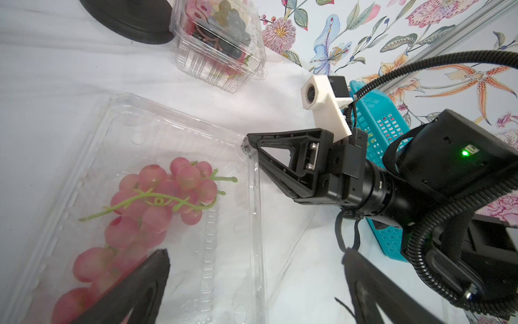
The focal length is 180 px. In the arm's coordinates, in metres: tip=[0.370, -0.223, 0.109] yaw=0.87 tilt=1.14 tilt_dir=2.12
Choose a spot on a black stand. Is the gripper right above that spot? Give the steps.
Black stand: pixel (139, 19)
Where the gripper would land: (195, 270)
Gap right in the image ≈ -0.125 m
Gap up in the image ≈ 0.253 m
Image right, in the arm's axes = (cos(yaw), sin(yaw)) = (cos(0.87), sin(0.87)) = (0.645, 0.764)
Image up, in the arm's axes = (-sin(yaw), cos(yaw)) = (-0.764, 0.645)
Move = gap right · image right + gap up · image up = -0.125 · (0.645, 0.764) + 0.253 · (-0.764, 0.645) = (-0.274, 0.068) m
New position = tip + move = (0.370, -0.223) + (-0.274, 0.068) = (0.096, -0.155) m
Distance to move = √((-0.274)² + 0.068²) = 0.282 m
Lined up (within 0.02 m)? 0.282 ≥ 0.02, so no
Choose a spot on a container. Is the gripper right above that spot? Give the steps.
Container: pixel (137, 133)
Where the gripper would land: (195, 270)
Gap right in the image ≈ -0.080 m
Gap up in the image ≈ 0.112 m
Image right, in the arm's axes = (cos(yaw), sin(yaw)) = (cos(0.87), sin(0.87)) = (0.645, 0.764)
Image up, in the arm's axes = (-sin(yaw), cos(yaw)) = (-0.764, 0.645)
Move = gap right · image right + gap up · image up = -0.080 · (0.645, 0.764) + 0.112 · (-0.764, 0.645) = (-0.137, 0.011) m
New position = tip + move = (0.370, -0.223) + (-0.137, 0.011) = (0.233, -0.212) m
Distance to move = √((-0.137)² + 0.011²) = 0.137 m
Lined up (within 0.02 m)? 0.137 ≥ 0.02, so no
